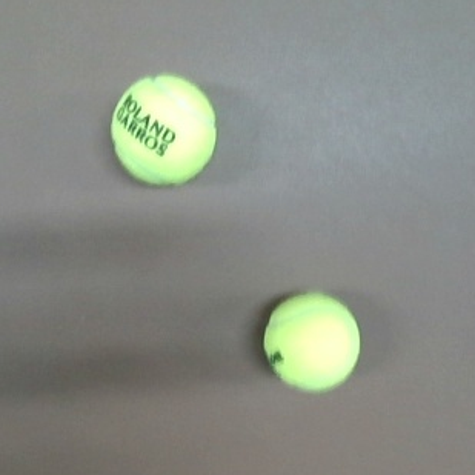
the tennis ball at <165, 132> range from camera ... 36.1 cm
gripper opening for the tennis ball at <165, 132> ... 6.5 cm
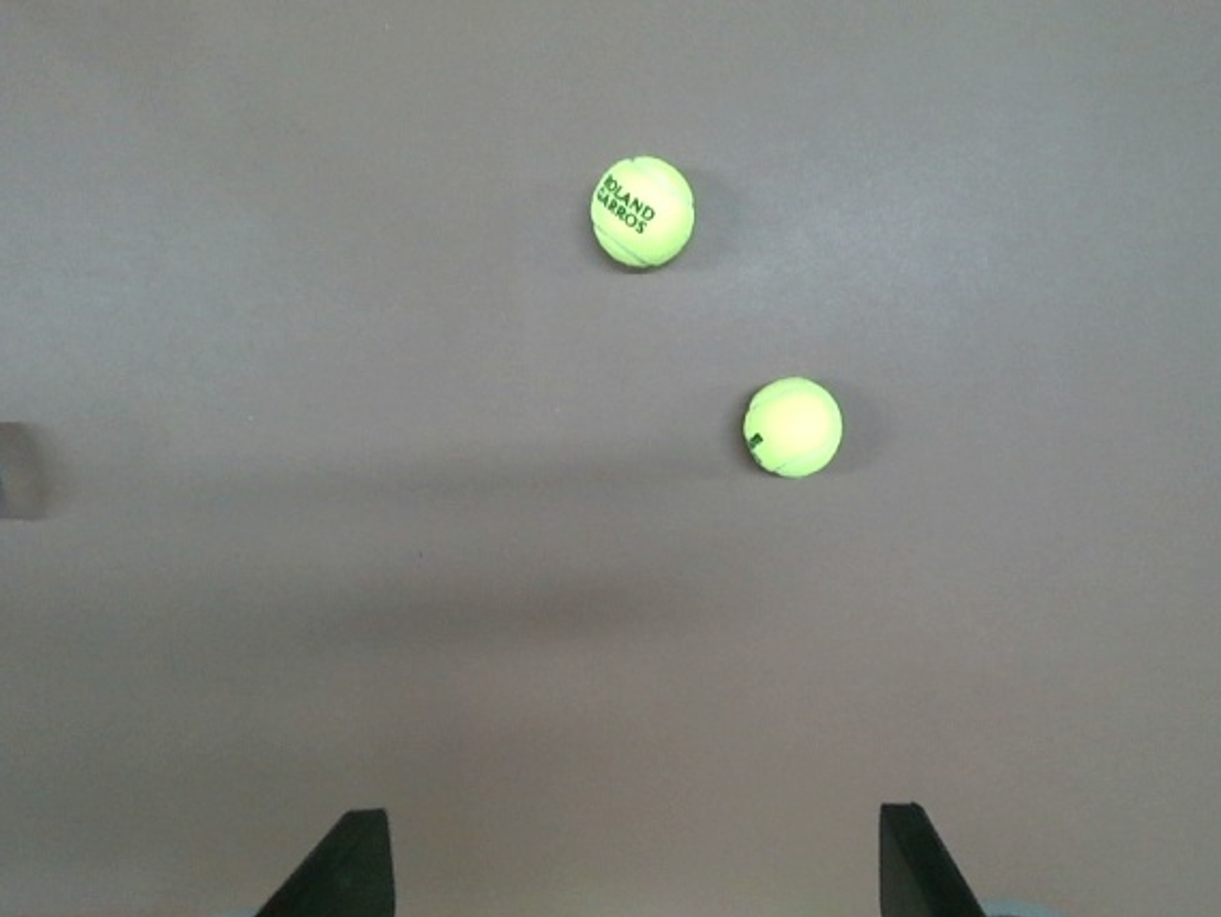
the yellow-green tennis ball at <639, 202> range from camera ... 52.0 cm
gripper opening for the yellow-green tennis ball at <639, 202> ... 6.5 cm
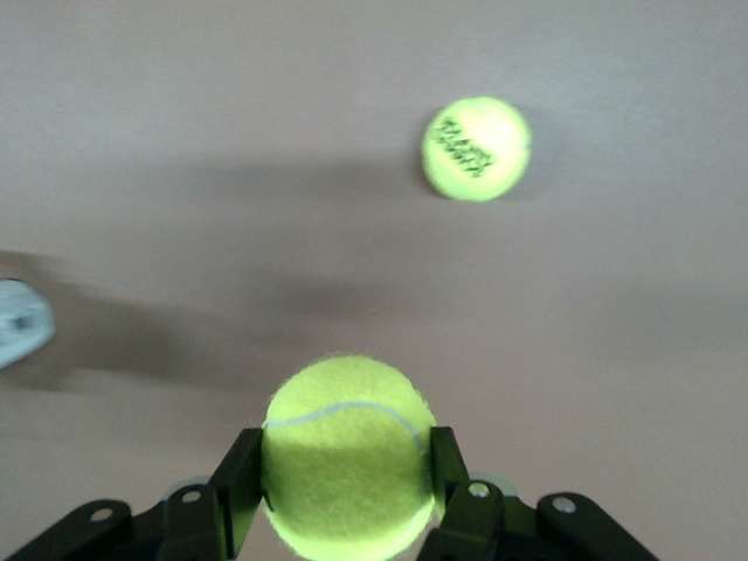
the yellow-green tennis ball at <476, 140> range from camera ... 27.8 cm
